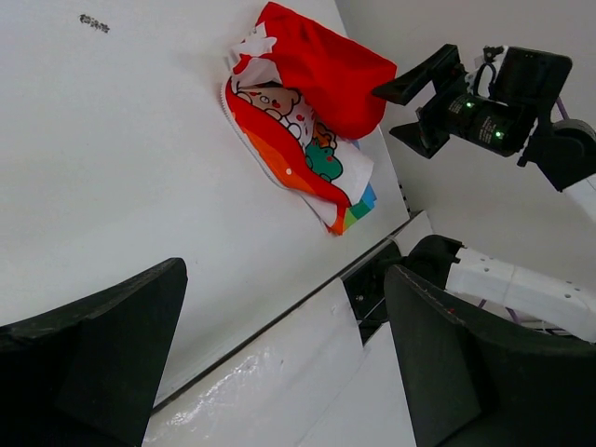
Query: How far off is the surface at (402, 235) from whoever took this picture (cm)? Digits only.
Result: 76.8
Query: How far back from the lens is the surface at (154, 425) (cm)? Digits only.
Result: 33.8
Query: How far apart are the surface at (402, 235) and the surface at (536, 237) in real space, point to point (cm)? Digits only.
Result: 27.4
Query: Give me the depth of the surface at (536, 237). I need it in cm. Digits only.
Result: 74.8
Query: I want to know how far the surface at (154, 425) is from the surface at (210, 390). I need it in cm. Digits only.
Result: 6.5
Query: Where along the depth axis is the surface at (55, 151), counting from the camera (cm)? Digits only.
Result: 32.8
